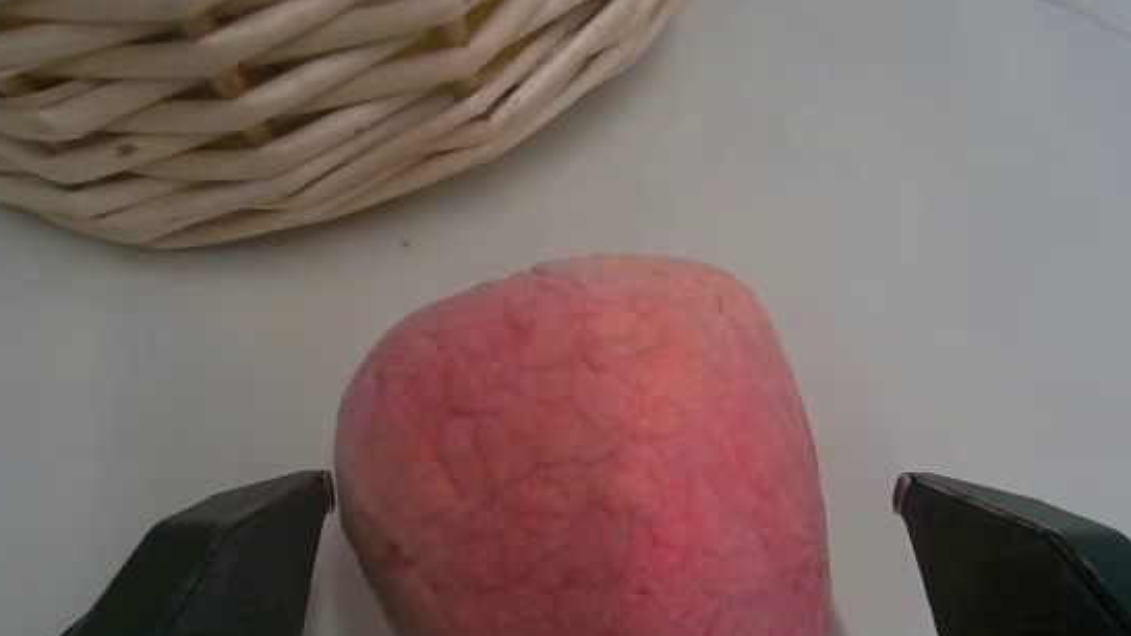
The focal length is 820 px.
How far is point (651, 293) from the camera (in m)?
0.088
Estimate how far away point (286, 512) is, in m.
0.080
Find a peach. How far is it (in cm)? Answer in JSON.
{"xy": [581, 502], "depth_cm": 7.7}
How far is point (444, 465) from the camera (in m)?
0.082
